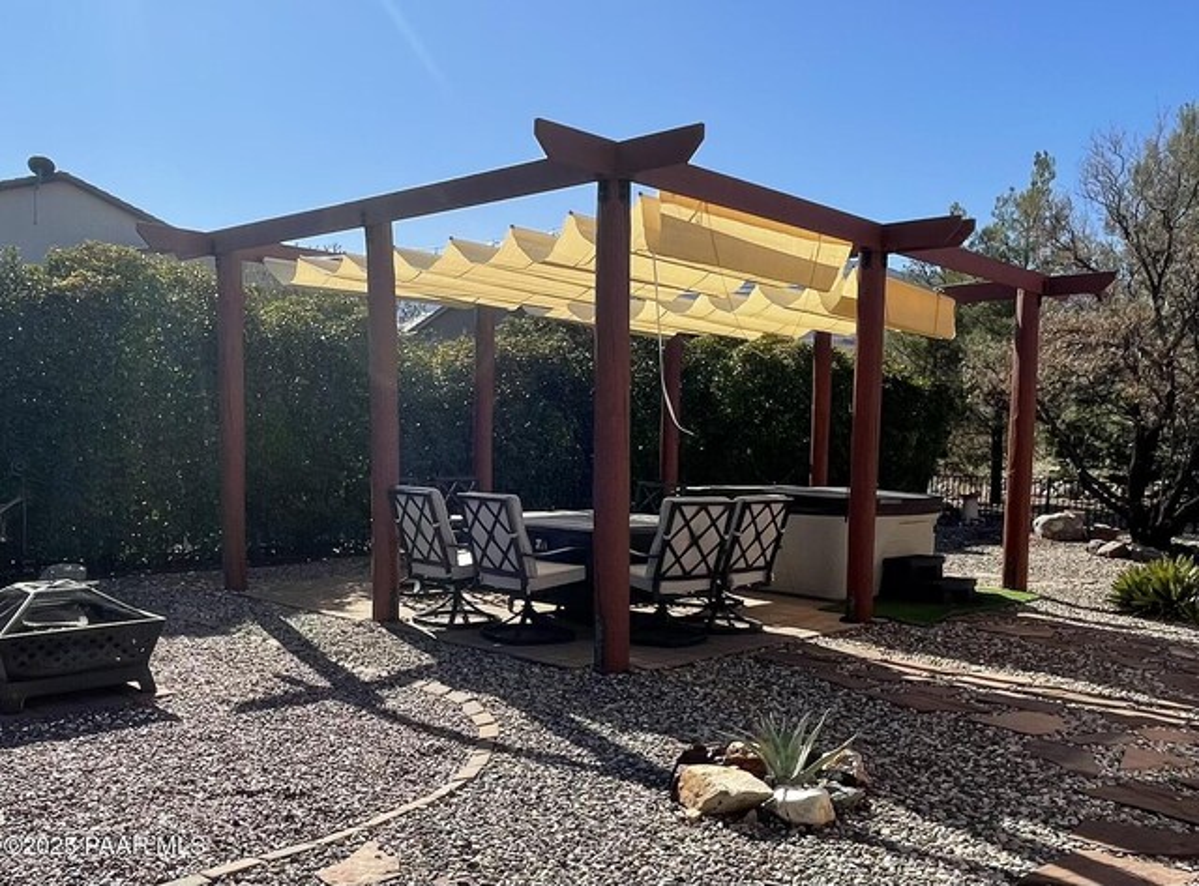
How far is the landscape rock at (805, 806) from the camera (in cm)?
324.4
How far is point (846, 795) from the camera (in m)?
3.39
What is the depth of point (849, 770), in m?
3.59
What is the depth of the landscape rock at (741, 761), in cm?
357.2
